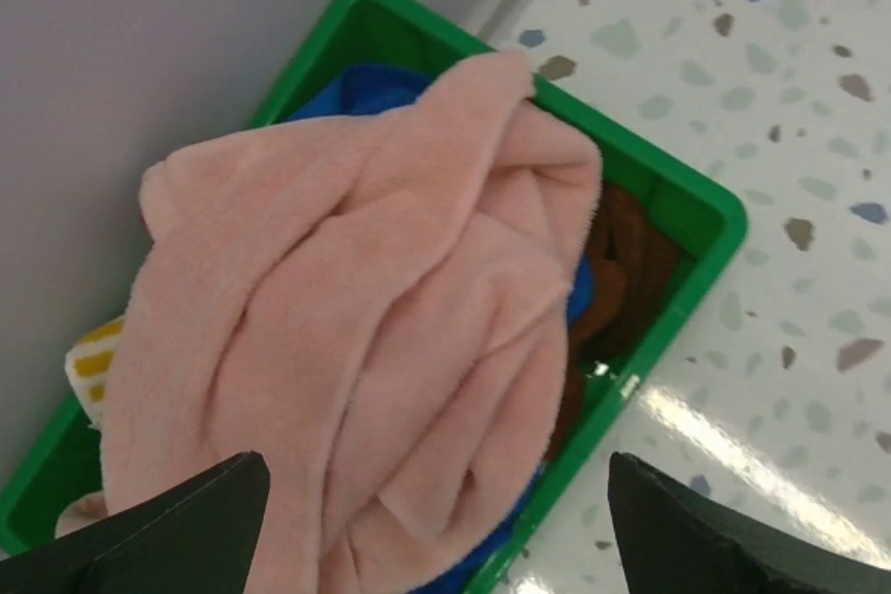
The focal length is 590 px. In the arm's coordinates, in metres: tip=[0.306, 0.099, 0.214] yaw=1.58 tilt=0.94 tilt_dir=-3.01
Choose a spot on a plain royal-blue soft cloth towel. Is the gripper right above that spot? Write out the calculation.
Plain royal-blue soft cloth towel: at (368, 90)
Going straight down, the gripper lands at: (473, 451)
Gap right in the image ~ -0.068 m
Gap up in the image ~ 0.190 m
Image right, in the arm's axes = (cos(yaw), sin(yaw)) = (cos(1.58), sin(1.58)) = (-0.009, 1.000)
Image up, in the arm's axes = (-sin(yaw), cos(yaw)) = (-1.000, -0.009)
Move = gap right * image right + gap up * image up = -0.068 * (-0.009, 1.000) + 0.190 * (-1.000, -0.009) = (-0.189, -0.070) m
New position = tip + move = (0.306, 0.099) + (-0.189, -0.070) = (0.117, 0.029) m
Length of the move = sqrt((-0.189)**2 + (-0.070)**2) = 0.202 m
Lined up (within 0.02 m)? 0.202 >= 0.02, so no
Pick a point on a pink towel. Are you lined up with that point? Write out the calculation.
Pink towel: at (347, 306)
Going straight down, the gripper lands at: (473, 451)
Gap right in the image ~ -0.047 m
Gap up in the image ~ 0.053 m
Image right, in the arm's axes = (cos(yaw), sin(yaw)) = (cos(1.58), sin(1.58)) = (-0.009, 1.000)
Image up, in the arm's axes = (-sin(yaw), cos(yaw)) = (-1.000, -0.009)
Move = gap right * image right + gap up * image up = -0.047 * (-0.009, 1.000) + 0.053 * (-1.000, -0.009) = (-0.053, -0.047) m
New position = tip + move = (0.306, 0.099) + (-0.053, -0.047) = (0.253, 0.052) m
Length of the move = sqrt((-0.053)**2 + (-0.047)**2) = 0.071 m
Lined up (within 0.02 m)? 0.071 >= 0.02, so no
